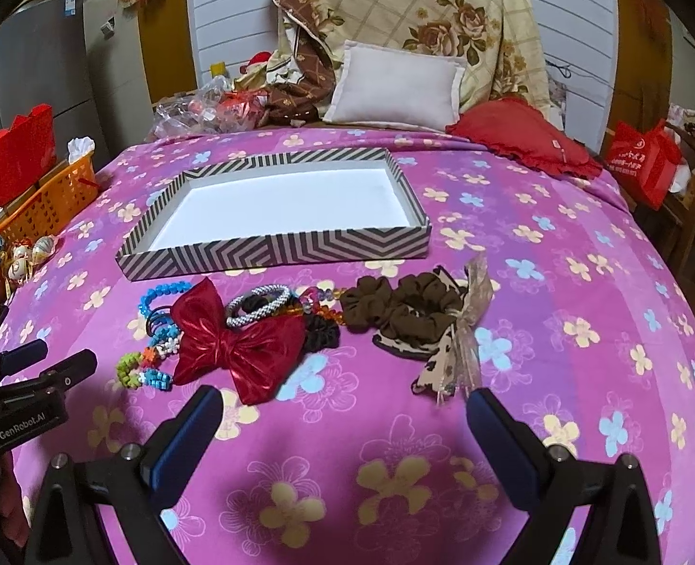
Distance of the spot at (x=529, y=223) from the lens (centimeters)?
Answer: 34.0
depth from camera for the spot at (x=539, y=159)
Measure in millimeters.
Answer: 508
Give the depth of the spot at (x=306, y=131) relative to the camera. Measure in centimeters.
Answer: 60.6
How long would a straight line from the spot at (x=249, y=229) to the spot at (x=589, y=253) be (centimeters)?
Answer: 44.3
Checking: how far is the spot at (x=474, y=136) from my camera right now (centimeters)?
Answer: 60.5
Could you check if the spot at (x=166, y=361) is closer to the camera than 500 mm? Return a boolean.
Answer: True
